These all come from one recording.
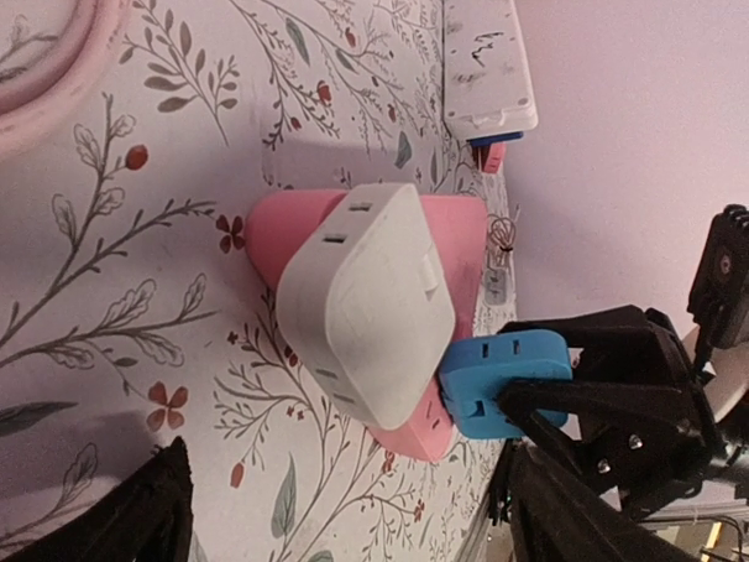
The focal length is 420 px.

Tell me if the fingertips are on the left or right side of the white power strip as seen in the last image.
left
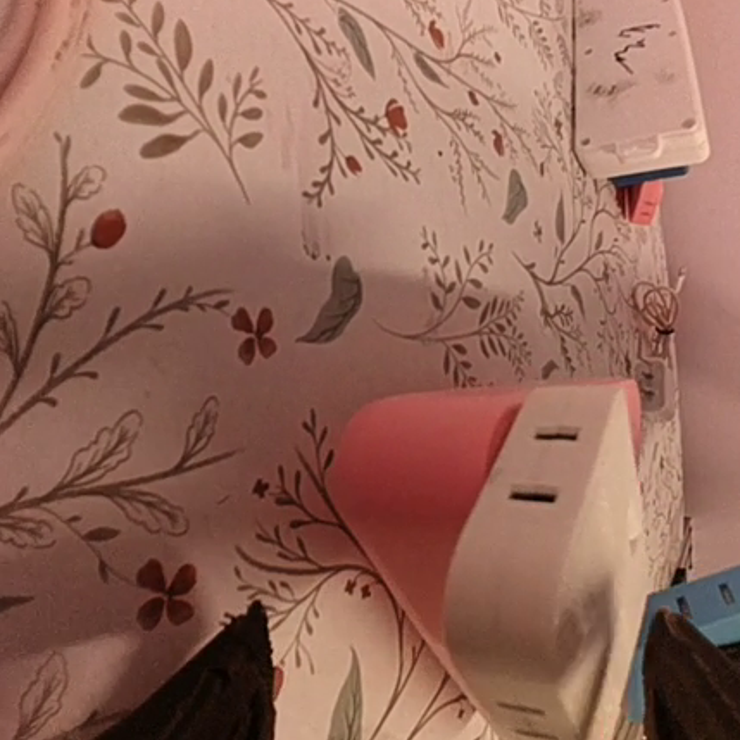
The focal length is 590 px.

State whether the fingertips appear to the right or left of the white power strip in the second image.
left
